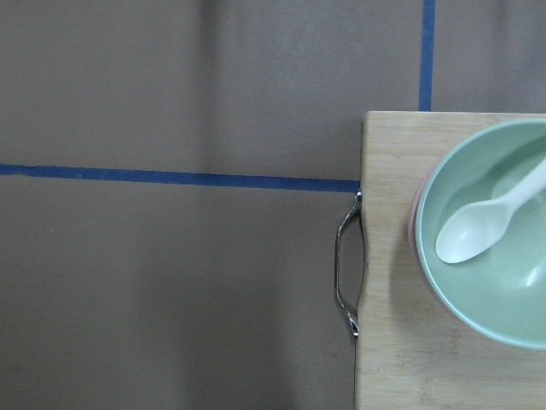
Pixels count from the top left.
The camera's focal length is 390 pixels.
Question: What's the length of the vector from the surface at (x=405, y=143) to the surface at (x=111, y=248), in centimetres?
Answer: 25.9

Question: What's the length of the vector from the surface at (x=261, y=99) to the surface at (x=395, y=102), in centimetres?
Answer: 11.2

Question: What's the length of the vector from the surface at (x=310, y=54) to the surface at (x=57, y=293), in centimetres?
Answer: 29.7

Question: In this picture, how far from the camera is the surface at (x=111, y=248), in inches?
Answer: 13.3

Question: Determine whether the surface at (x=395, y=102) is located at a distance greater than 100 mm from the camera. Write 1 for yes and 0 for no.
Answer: 1

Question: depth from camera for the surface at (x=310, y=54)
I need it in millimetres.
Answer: 334

